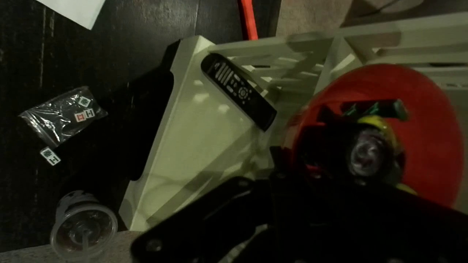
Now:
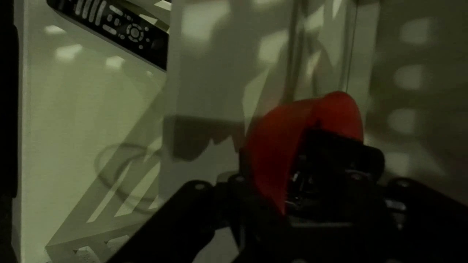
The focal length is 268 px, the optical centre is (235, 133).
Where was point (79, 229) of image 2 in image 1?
[167, 216]
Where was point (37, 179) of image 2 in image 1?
[158, 173]
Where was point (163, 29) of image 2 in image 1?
[259, 92]
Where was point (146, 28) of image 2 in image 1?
[250, 91]
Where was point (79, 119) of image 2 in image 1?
[192, 140]
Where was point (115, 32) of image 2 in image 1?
[232, 91]
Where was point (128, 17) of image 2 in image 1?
[242, 83]
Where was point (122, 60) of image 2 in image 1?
[228, 107]
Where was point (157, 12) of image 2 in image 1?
[259, 81]
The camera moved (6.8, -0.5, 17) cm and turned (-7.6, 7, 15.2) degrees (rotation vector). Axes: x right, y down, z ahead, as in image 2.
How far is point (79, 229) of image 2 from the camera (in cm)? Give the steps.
Match in image 1: (167, 216)
Lens distortion: small
Corrected for the turn = (167, 216) rotated by (7.6, -7, -15.2) degrees = (154, 200)
Disparity in x = 154 - 79 = 75 px
Pixels from centre = 154 - 235 = -81 px
Depth = (focal length * move right - pixels from centre * move ahead) / disparity = (268 * 6.8 - (-81) * 17) / 75 = (1822.4 - (-1377)) / 75 = 3199.4 / 75 = 42.7 cm
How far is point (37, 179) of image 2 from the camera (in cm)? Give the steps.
Match in image 1: (158, 173)
Lens distortion: small
Corrected for the turn = (158, 173) rotated by (7.6, -7, -15.2) degrees = (132, 162)
Disparity in x = 132 - 37 = 95 px
Pixels from centre = 132 - 235 = -103 px
Depth = (focal length * move right - pixels from centre * move ahead) / disparity = (268 * 6.8 - (-103) * 17) / 95 = (1822.4 - (-1751)) / 95 = 3573.4 / 95 = 37.6 cm
